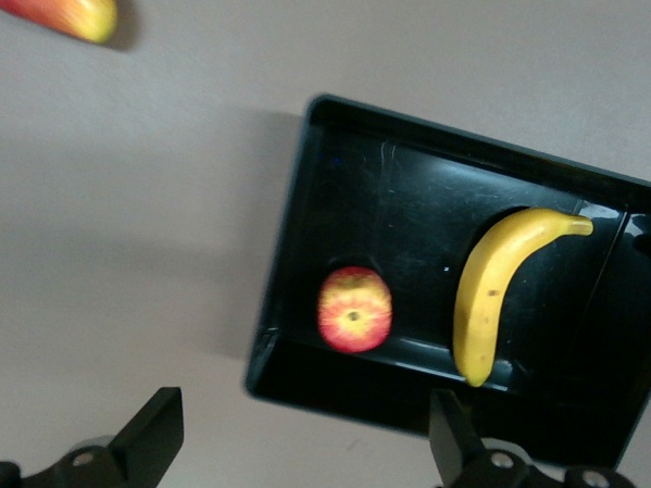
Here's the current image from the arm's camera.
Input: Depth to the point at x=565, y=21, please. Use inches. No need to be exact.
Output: 14 in
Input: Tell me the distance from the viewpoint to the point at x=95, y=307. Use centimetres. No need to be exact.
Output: 43 cm
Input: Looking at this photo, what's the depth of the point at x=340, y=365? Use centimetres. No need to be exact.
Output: 41 cm
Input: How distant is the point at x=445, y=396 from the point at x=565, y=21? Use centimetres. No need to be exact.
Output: 37 cm
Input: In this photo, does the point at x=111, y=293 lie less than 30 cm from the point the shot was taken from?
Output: no
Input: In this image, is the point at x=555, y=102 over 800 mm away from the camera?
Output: no
